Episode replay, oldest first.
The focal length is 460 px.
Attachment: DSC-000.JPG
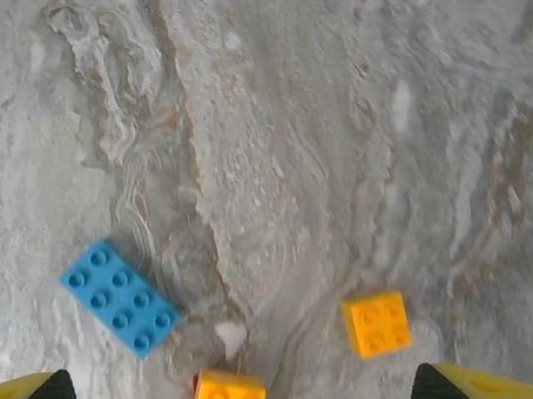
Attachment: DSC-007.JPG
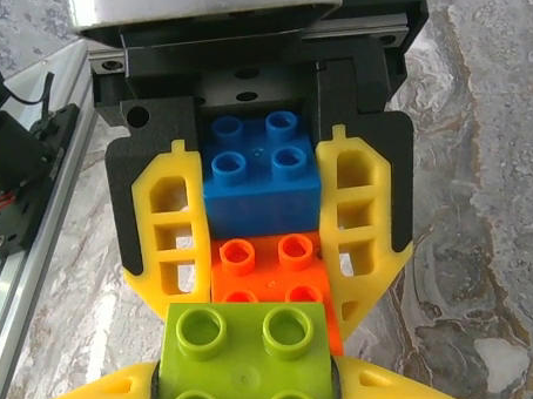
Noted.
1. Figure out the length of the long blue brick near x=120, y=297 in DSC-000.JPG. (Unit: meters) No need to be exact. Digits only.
0.06
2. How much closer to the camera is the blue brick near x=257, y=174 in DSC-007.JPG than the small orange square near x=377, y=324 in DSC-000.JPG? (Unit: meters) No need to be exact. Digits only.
0.14
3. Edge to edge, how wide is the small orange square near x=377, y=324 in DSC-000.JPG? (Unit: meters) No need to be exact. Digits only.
0.03
